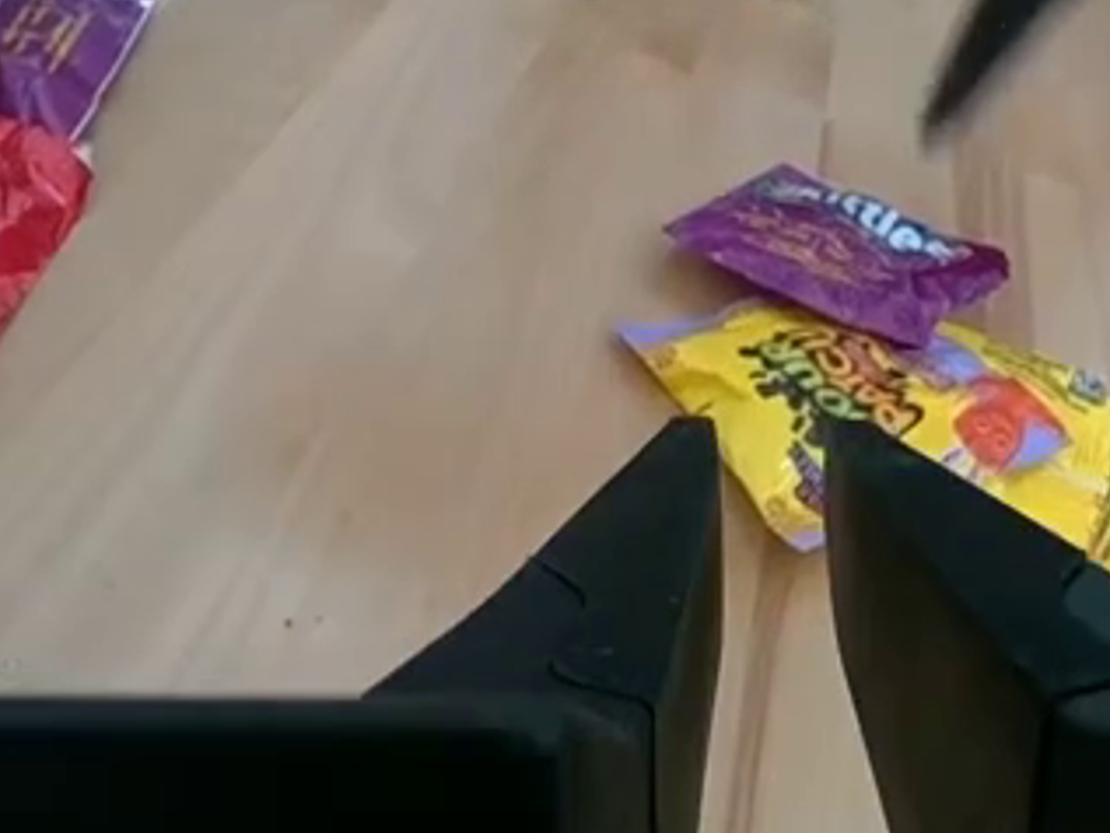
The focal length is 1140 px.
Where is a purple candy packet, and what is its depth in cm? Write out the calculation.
Pixel: (796, 232)
Endpoints: (712, 201), (965, 304)
Size in the image = √((965 - 712)² + (304 - 201)²) = 273 px
Real size ≈ 7.2 cm
Distance = focal length · real size / size in the image = 1140 · 7.2 / 273 = 30.1 cm
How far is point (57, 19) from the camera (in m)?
0.270
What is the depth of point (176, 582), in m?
0.189
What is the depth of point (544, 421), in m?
0.241
